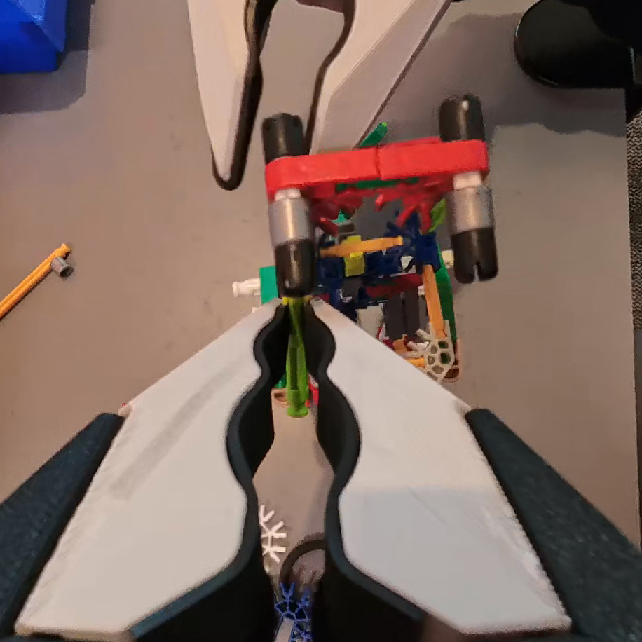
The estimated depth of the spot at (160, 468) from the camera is 3 inches.
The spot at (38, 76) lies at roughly 15 inches from the camera.
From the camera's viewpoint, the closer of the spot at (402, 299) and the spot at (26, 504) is the spot at (26, 504).
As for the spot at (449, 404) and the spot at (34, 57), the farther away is the spot at (34, 57).
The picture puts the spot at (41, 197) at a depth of 14 inches.
